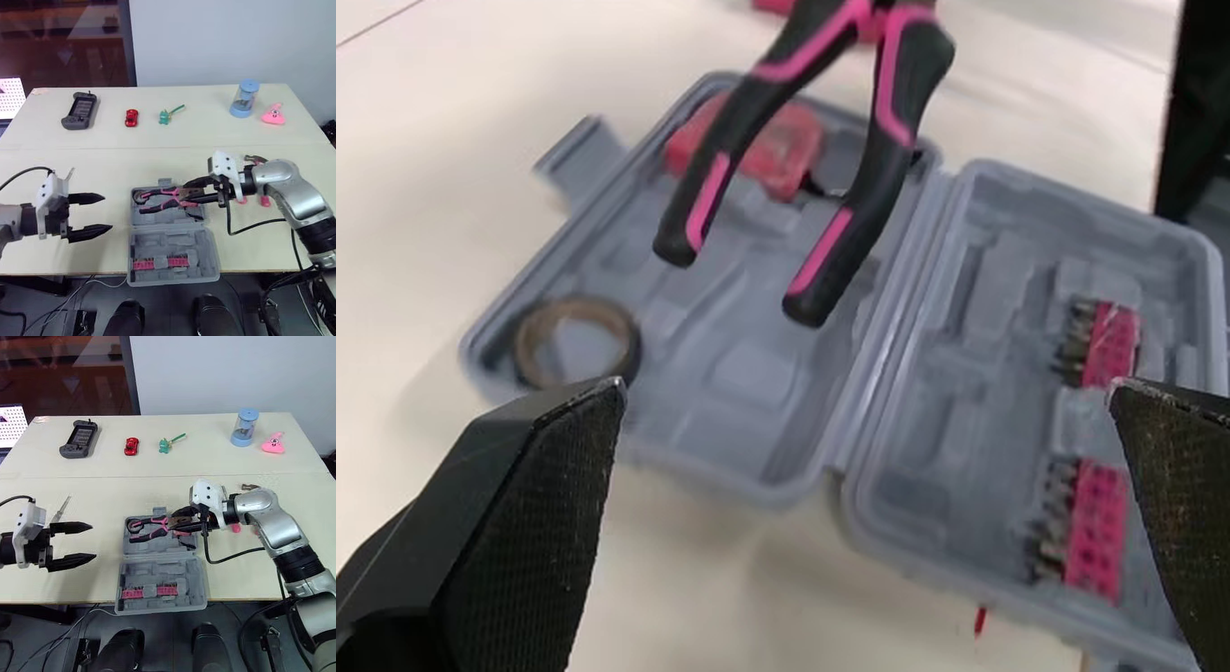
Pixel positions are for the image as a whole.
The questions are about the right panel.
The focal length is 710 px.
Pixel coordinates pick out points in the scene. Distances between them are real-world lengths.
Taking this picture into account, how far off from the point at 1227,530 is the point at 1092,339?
0.672 ft

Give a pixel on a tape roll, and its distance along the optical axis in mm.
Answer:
[578, 342], 246 mm

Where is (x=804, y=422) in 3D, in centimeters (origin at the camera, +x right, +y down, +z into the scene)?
(0.7, 2.9, 23.6)

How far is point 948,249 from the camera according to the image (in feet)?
0.931

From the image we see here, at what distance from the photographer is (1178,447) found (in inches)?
3.30

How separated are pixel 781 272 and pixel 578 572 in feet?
0.678

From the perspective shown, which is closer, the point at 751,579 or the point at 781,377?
the point at 751,579

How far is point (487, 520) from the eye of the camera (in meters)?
0.063

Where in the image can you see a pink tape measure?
[758,146]

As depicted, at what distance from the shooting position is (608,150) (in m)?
0.289

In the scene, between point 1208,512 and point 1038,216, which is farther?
point 1038,216

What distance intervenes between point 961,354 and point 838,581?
0.096 m

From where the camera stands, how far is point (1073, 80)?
0.413 metres

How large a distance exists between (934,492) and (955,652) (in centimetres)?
4.8

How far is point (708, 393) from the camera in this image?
0.796 ft

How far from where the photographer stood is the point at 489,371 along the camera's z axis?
231 millimetres

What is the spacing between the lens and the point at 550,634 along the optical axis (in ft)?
0.243

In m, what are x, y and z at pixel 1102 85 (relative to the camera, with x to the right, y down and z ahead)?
(0.191, -0.149, 0.414)

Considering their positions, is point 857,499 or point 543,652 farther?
point 857,499
